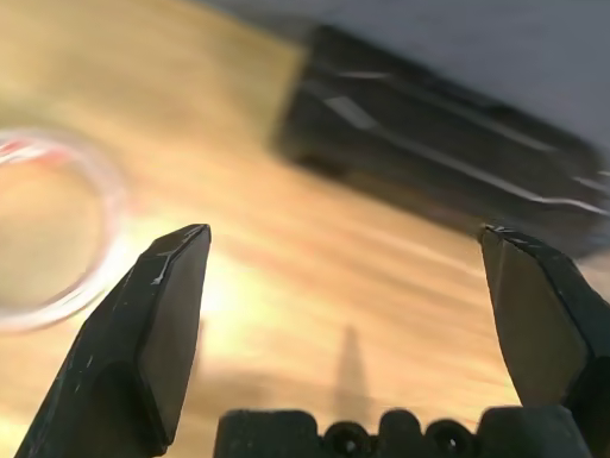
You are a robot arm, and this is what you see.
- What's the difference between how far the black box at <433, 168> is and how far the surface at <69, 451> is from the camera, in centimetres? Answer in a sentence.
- The extra depth of the black box at <433, 168> over the surface at <69, 451> is 18.9 cm.
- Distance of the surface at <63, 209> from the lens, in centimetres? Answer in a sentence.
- The z-distance from the camera to the surface at <63, 209> is 22.7 cm.
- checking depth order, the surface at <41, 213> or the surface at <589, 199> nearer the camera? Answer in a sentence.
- Weighing the surface at <41, 213> against the surface at <589, 199> for camera distance, the nearer is the surface at <41, 213>.
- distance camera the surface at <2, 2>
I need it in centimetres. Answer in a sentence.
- The distance from the camera to the surface at <2, 2> is 24.8 cm.
